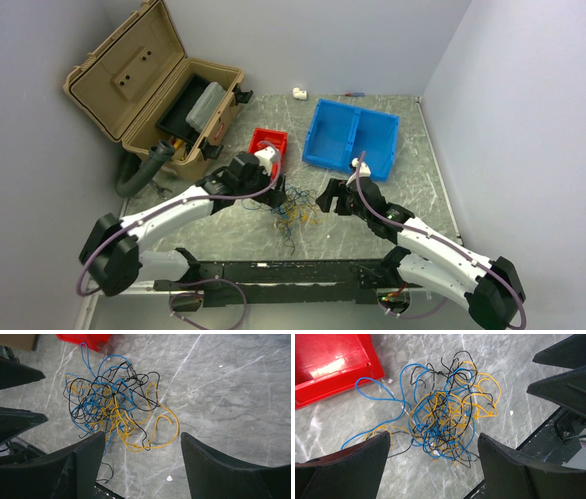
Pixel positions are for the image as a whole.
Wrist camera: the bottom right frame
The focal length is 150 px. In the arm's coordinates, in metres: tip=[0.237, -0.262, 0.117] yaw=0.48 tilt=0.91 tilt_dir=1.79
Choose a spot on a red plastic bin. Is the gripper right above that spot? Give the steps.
Red plastic bin: at (329, 365)
Where the gripper would land: (416, 426)
Offset right in the picture ≈ -0.125 m
Offset up in the picture ≈ 0.087 m
Picture right, in the arm's axes = (cos(yaw), sin(yaw)) = (cos(0.48), sin(0.48)) = (0.887, 0.462)
Picture up, in the arm's axes = (-sin(yaw), cos(yaw)) = (-0.462, 0.887)
Move = offset right × picture right + offset up × picture up = -0.125 × (0.887, 0.462) + 0.087 × (-0.462, 0.887) = (-0.151, 0.019) m
Goal = tip + move = (0.237, -0.262) + (-0.151, 0.019) = (0.086, -0.243) m
Length of the move = √((-0.151)² + 0.019²) = 0.152 m
Lined up (within 0.02 m)? 0.152 ≥ 0.02, so no
